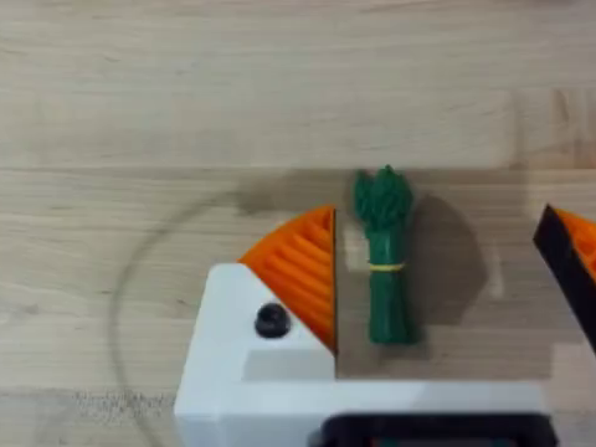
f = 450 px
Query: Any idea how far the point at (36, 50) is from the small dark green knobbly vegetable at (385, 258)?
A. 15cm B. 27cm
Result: A
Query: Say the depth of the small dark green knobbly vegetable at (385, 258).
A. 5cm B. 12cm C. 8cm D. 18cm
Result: D
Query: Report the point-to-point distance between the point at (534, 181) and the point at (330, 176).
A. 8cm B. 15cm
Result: A
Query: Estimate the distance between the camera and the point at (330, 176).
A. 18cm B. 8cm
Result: A
